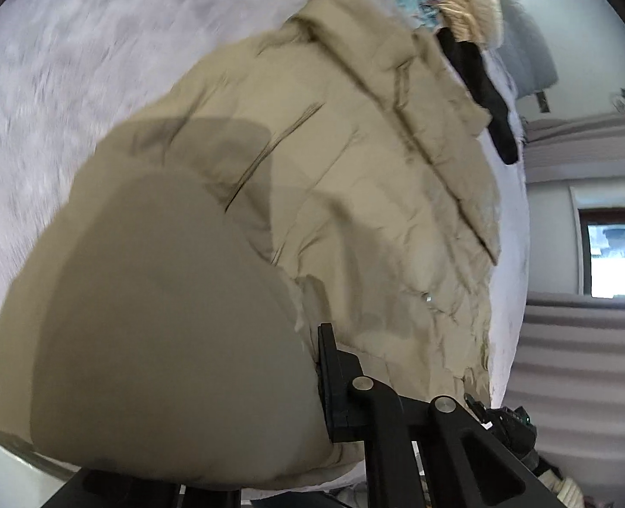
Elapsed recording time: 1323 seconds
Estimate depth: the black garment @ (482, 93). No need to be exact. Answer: About 56 centimeters.
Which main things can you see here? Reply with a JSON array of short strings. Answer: ["tan padded jacket", "black garment", "fluffy pale bedding", "black gripper", "curtains", "window"]
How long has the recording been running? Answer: 1323 seconds
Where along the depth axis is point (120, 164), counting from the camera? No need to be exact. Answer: Estimated at 9 centimeters.
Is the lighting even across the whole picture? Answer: No, the window is very bright while the room is softly lit and shadows fall across the foreground.
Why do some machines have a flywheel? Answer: A flywheel stores rotational energy and helps keep the machine's speed steady.
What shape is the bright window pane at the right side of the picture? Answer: Roughly rectangular
